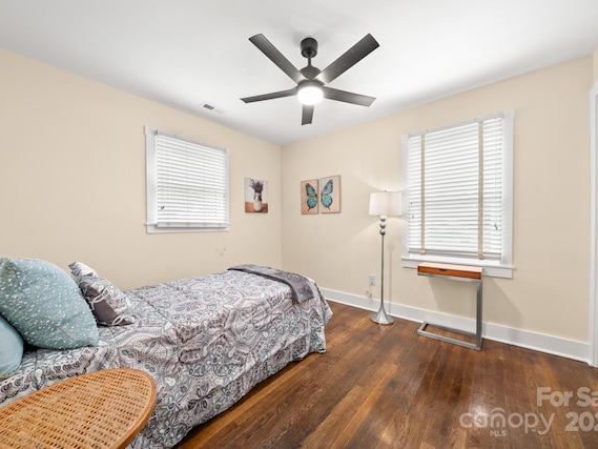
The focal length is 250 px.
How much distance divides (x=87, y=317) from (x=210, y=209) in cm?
225

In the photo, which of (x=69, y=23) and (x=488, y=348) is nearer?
(x=69, y=23)

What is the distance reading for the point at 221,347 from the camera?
1676mm

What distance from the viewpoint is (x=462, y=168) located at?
2.62 meters

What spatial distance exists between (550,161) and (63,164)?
449 cm

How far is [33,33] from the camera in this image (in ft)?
6.34

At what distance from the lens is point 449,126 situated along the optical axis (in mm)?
2676

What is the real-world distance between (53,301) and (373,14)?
2.52 metres

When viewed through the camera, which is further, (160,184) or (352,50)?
(160,184)

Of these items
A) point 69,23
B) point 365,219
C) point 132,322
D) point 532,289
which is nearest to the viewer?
point 132,322

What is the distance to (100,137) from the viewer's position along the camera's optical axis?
2.57 metres

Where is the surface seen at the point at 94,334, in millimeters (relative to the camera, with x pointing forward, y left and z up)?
(1292, 1032, -559)

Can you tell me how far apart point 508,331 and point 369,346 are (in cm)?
140

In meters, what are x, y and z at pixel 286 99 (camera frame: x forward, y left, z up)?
(2.84, 0.13, 1.44)

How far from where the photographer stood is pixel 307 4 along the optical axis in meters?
1.63

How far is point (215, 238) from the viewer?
11.6 feet

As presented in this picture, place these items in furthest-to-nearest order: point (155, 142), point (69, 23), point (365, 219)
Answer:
point (365, 219), point (155, 142), point (69, 23)

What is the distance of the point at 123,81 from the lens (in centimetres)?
254

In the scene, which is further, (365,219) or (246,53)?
(365,219)

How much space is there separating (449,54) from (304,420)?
9.82ft

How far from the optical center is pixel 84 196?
249cm

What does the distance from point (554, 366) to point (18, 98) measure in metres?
5.02

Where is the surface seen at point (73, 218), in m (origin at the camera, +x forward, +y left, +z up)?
(2.43, 2.13, 0.06)
